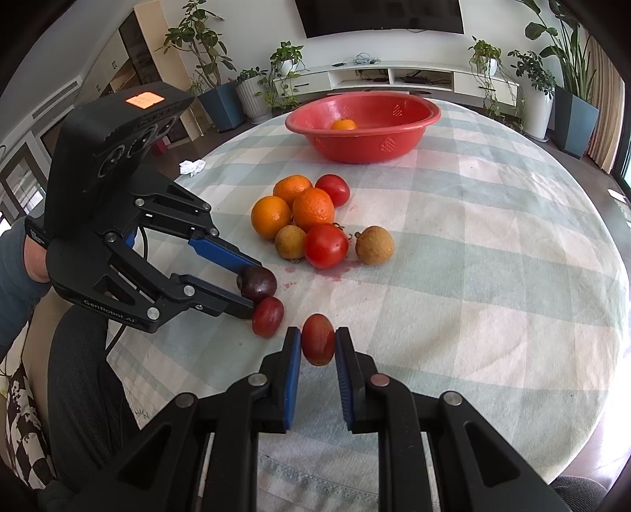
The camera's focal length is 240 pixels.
**Question:** From this vantage point, how far off is the surface at 497,308? Roughly is fine. Spell it out.
**Answer:** Thirteen centimetres.

**Question:** Find the depth of the surface at 312,376. Roughly is fine. Spell it out.
**Answer:** Thirteen centimetres.

**Question:** What distance is the surface at 335,444 from the camera at? Roughly is fine. Spell it out.
**Answer:** Ten centimetres.

**Question:** Can you tell me which is farther away, the surface at 366,264 or the surface at 349,465?
**Answer:** The surface at 366,264.

**Question:** Measure how far the surface at 335,444 and the surface at 312,376 are from each other. Roughly is fine. Spell it out.
**Answer:** Four centimetres.

**Question:** Report the depth difference of the surface at 294,206 with respect to the surface at 415,329. Roughly is fine. Spell it out.
**Answer:** Five centimetres.

